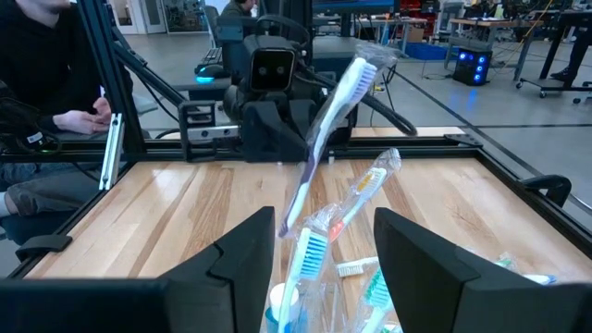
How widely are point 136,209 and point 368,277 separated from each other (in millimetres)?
371

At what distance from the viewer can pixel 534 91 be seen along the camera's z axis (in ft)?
13.373

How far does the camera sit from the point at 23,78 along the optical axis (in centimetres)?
95.0

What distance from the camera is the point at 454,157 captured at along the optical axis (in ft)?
2.068

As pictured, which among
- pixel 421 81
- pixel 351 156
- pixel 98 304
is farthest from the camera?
pixel 421 81

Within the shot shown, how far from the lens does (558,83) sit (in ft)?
12.465

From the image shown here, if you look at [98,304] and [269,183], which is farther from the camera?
[269,183]

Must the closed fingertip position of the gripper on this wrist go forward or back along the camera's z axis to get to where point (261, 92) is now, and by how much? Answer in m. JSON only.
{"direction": "forward", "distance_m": 0.193}

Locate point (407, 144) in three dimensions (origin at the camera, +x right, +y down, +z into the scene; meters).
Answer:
(0.246, -0.050, 0.661)

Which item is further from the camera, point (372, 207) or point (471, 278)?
point (372, 207)

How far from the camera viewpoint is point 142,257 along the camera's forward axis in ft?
1.279

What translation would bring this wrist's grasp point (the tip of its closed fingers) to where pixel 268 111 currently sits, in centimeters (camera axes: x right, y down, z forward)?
(-3.5, -6.8, 15.6)

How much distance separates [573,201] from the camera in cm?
188.5

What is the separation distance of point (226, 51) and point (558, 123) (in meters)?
3.890

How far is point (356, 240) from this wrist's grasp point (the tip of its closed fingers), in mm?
326

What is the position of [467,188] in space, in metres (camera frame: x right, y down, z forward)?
(0.304, 0.037, 0.529)

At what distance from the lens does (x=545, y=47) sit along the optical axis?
483.0 cm

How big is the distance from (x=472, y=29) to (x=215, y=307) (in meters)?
5.926

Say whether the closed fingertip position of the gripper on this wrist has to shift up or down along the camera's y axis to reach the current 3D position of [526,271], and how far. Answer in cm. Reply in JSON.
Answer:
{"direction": "down", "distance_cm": 10.9}

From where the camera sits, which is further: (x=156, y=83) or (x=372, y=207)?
(x=156, y=83)

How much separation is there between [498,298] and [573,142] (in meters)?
3.582

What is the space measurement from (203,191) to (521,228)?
502 mm

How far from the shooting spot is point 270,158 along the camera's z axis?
0.869ft

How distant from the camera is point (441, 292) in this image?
0.063 m

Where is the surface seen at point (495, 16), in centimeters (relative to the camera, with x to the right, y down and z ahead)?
(309.5, -234.9, 461.5)

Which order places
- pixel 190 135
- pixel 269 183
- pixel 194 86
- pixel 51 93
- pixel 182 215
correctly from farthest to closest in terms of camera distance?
pixel 51 93 → pixel 194 86 → pixel 269 183 → pixel 182 215 → pixel 190 135

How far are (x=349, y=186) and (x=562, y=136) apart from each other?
3294 mm
